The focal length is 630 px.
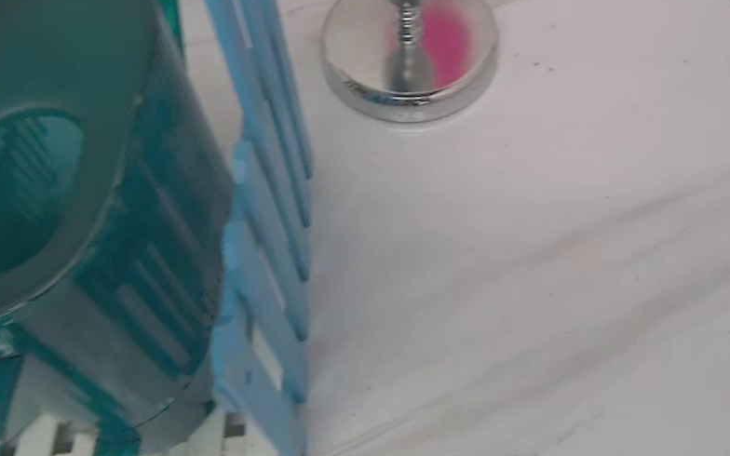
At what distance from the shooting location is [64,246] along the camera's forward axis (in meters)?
0.221

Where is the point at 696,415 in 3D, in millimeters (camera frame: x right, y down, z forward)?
(195, 101, 361)

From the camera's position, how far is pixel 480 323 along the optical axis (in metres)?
0.402

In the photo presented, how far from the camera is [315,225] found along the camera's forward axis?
0.448 meters

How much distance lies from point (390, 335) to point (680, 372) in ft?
0.583

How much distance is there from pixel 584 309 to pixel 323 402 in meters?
0.171

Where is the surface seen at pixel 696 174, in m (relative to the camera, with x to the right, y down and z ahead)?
(0.244, -0.037, 0.435)

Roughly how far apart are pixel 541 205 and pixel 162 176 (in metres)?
0.269

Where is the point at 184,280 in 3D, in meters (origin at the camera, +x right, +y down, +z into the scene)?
(-0.078, 0.020, 0.294)

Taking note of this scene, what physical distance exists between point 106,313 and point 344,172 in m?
0.241

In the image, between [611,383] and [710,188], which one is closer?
[611,383]

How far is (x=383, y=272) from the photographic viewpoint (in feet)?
1.397

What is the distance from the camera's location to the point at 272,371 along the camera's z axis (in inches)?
13.90

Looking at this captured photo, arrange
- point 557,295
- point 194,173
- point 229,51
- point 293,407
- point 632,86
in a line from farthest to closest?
point 632,86, point 557,295, point 293,407, point 194,173, point 229,51

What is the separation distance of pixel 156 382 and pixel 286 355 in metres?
0.064

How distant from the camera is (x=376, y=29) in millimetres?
502

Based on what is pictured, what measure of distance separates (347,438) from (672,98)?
1.116 feet

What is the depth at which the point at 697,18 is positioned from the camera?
19.92 inches

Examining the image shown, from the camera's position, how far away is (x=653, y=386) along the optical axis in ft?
1.218

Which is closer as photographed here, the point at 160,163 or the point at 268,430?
the point at 160,163

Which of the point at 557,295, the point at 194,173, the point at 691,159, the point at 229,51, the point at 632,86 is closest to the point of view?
the point at 229,51

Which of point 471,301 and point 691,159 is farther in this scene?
point 691,159

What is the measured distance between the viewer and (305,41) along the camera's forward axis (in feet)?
1.748
